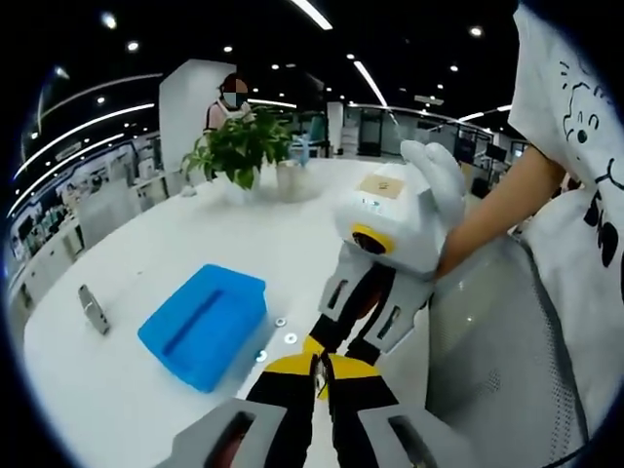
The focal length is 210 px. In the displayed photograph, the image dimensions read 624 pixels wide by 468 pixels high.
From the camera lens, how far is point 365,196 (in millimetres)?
113

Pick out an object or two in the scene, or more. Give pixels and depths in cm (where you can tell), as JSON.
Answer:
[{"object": "potted plant", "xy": [238, 151], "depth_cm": 49.8}, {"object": "person", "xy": [230, 98]}]

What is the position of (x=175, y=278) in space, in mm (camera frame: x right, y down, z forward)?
(-301, 52, 343)

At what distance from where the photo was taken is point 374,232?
0.363ft

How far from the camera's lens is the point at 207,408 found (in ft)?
0.52

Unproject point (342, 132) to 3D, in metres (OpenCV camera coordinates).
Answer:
(0.562, -3.378, 5.007)

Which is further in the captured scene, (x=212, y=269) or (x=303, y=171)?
(x=303, y=171)

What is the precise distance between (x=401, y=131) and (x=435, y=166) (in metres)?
6.11

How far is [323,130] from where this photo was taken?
5.734 feet

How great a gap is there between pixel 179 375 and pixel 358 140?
237.17 inches

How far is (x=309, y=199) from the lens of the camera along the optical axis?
693mm

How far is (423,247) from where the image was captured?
0.11 meters

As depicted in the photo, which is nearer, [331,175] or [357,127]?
[331,175]

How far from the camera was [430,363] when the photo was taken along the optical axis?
0.714 ft

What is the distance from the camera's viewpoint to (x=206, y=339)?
0.776 ft

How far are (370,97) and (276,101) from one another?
8.303 ft

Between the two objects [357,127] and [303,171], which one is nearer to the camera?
[303,171]

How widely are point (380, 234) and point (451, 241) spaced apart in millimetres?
100
